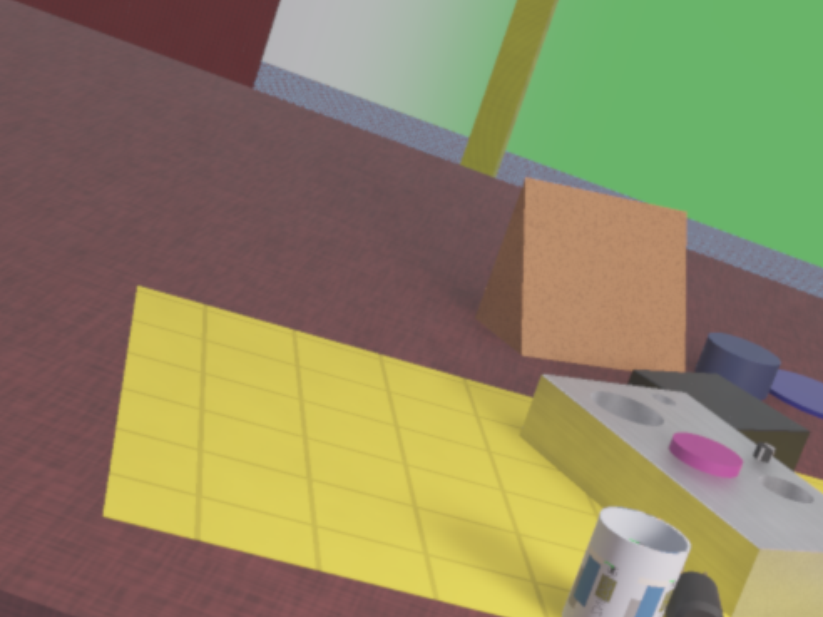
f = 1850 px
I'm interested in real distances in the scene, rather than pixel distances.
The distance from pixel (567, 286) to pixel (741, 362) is 0.148 metres.
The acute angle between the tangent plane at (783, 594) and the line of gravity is 0°.
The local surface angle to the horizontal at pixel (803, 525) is 0°.
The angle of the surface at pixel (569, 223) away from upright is 31°.
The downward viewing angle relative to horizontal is 15°.
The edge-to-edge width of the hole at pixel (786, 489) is 0.033 metres.
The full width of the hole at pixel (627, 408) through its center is 0.045 metres.
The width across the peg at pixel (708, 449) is 0.042 metres.
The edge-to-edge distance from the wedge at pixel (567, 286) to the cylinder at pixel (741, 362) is 0.019 metres.
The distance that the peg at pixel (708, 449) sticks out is 0.007 metres.
